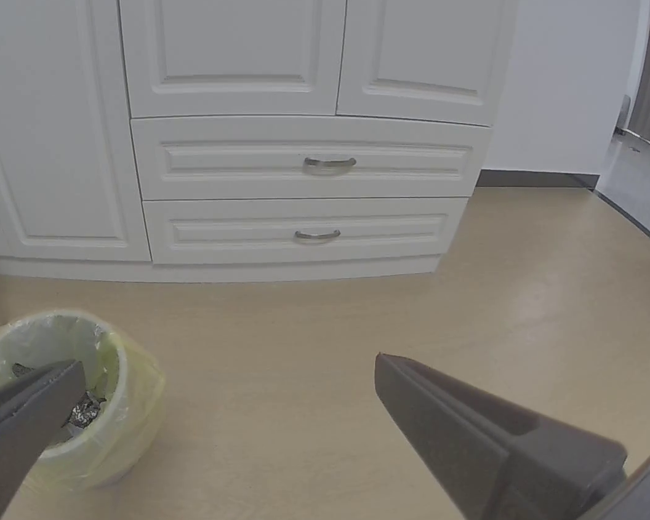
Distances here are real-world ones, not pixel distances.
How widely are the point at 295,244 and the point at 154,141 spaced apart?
15.85 inches

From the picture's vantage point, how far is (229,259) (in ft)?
2.472

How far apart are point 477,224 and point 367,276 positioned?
0.643 metres

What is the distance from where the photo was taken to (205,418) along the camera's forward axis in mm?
546

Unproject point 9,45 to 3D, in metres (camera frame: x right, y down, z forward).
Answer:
(-0.543, -0.377, 0.297)

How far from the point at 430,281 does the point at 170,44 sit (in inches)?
35.21

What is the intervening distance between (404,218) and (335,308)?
0.913 ft

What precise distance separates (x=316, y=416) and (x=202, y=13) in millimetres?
751

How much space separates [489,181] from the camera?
5.128 feet

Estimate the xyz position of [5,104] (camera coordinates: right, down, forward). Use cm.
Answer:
(-60.0, -28.7, 35.9)

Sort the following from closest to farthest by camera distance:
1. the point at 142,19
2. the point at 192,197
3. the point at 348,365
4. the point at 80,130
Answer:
the point at 142,19
the point at 80,130
the point at 192,197
the point at 348,365

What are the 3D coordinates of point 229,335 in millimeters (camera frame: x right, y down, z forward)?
(-205, 174, 700)

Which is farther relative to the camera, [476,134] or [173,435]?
[476,134]

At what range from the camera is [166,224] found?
644 mm

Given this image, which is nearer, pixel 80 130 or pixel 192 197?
pixel 80 130

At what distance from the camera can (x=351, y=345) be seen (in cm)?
74.9

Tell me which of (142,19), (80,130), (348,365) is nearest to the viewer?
(142,19)

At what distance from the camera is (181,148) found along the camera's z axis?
21.36 inches

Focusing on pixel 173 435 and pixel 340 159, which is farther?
pixel 340 159

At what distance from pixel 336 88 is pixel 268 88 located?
0.131m

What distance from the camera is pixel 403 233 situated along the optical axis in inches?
33.29

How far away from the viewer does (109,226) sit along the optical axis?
60.8 cm

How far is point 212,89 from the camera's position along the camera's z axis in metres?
0.489
